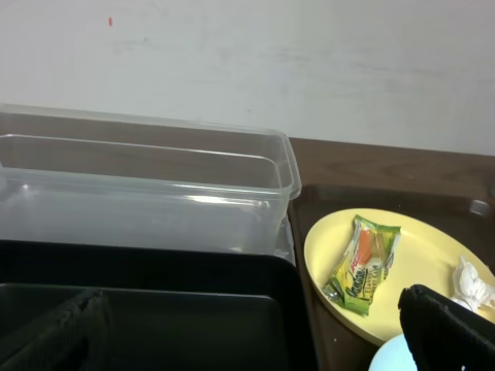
> Before approaching the black tray at 207,308, how far must I move horizontally and vertically to be lined up?
A. 1.5 inches left; 5.6 inches up
B. 1.5 inches left; 5.6 inches down
C. 1.5 inches right; 5.6 inches up
D. 1.5 inches right; 5.6 inches down
B. 1.5 inches left; 5.6 inches down
> Along the approach vector, what's the offset from the TCP to the yellow plate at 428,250?
A. 9.0 inches
B. 5.7 inches
C. 14.4 inches
A. 9.0 inches
> find the forward offset of the white tissue from the fingertips along the gripper's pointing direction
A. 3.9 inches
B. 5.9 inches
B. 5.9 inches
> Is the black tray at 207,308 beyond where the jaws end up after a 9.3 inches advance along their pointing direction?
A. Yes
B. No
B. No
> I need to line up with the white tissue. How far sideways?
A. 7.7 inches right
B. 7.7 inches left
A. 7.7 inches right
> how far left-right is the yellow plate relative to the hand
A. 7.6 inches right
B. 7.6 inches left
A. 7.6 inches right
